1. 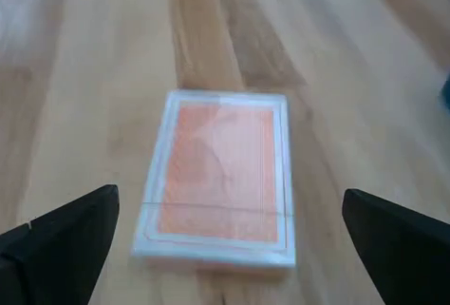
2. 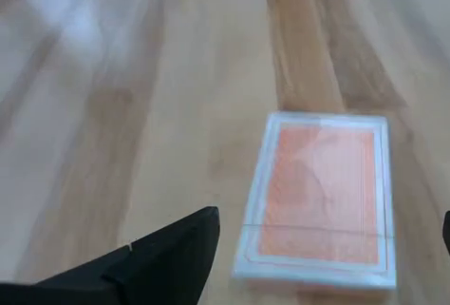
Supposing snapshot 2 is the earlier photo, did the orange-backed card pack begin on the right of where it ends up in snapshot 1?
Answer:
yes
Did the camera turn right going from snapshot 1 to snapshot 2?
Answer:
no
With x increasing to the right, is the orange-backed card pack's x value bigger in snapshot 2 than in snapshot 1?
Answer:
yes
